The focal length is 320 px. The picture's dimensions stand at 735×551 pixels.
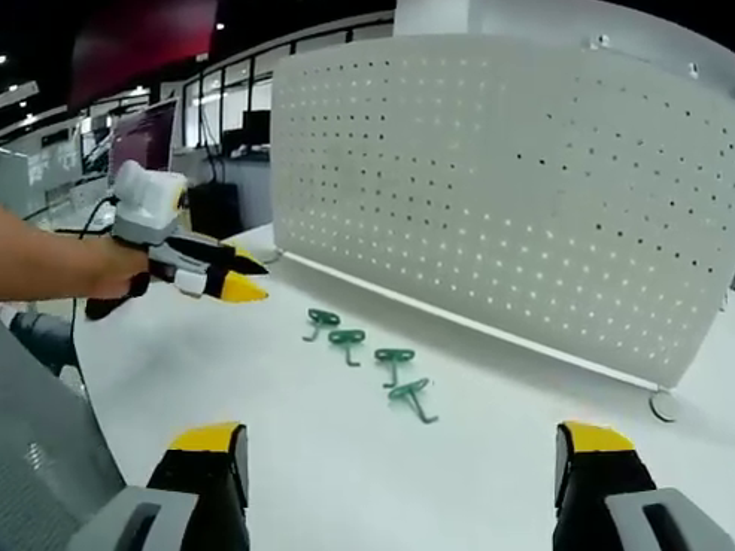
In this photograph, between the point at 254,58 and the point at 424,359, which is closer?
the point at 424,359

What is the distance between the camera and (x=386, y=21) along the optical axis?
2827 millimetres

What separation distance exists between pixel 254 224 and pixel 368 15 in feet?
9.602

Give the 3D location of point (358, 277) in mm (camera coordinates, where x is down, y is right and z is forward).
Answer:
(4, -14, 499)

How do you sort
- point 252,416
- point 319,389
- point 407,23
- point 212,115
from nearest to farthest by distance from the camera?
1. point 252,416
2. point 319,389
3. point 407,23
4. point 212,115

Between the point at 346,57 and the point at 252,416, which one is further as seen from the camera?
the point at 346,57

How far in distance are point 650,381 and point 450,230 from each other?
0.341m

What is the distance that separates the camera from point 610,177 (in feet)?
0.782

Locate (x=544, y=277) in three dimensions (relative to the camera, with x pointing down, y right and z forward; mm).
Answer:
(2, 203, 322)

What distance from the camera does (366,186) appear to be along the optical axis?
0.428 metres

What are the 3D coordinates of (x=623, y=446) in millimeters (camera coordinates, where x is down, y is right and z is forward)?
(58, 84, 67)

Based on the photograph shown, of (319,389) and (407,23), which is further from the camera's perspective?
(407,23)

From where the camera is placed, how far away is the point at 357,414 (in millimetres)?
277

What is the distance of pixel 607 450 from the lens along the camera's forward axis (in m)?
0.068

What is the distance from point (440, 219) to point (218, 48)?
587.7 centimetres

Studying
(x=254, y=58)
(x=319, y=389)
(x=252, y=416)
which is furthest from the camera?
(x=254, y=58)

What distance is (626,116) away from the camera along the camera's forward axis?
202 mm

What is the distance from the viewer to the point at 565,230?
28.9cm

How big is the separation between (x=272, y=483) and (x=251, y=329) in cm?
21.9

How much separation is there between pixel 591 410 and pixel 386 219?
13.94 inches

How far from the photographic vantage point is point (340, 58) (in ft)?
1.221

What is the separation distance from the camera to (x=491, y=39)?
0.254 m

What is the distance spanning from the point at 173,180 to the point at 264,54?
532.6 cm
